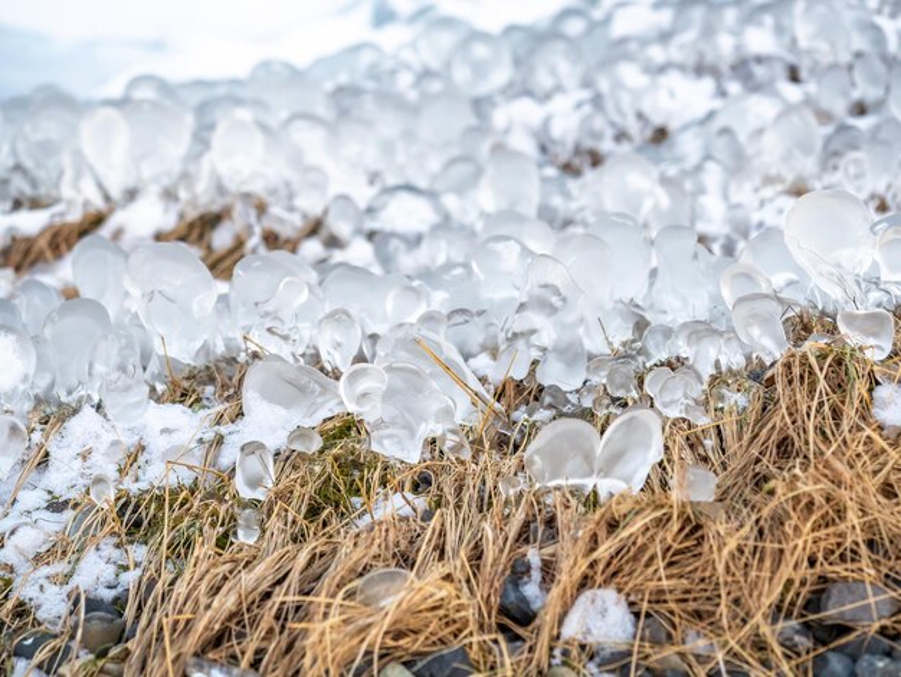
What's the span of the translucent ice lump at column 598, row 453 along its longest direction in centimeters? No need to be exact.
=> 9 cm
